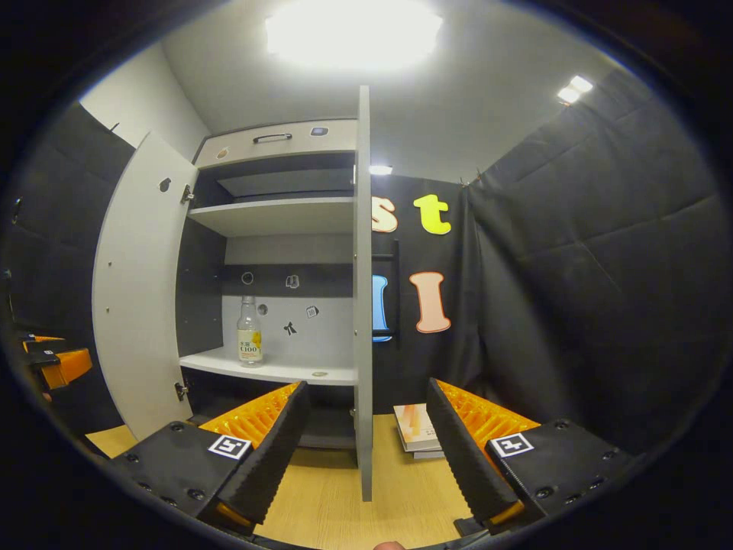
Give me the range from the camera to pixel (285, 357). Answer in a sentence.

From the lens, pixel (285, 357) is about 66.2cm away.

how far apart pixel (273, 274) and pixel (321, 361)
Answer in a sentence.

Pixel (321, 361) lies at a distance from pixel (273, 274) of about 34.3cm.

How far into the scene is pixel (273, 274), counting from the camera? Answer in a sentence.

The scene depth at pixel (273, 274) is 74.1cm.

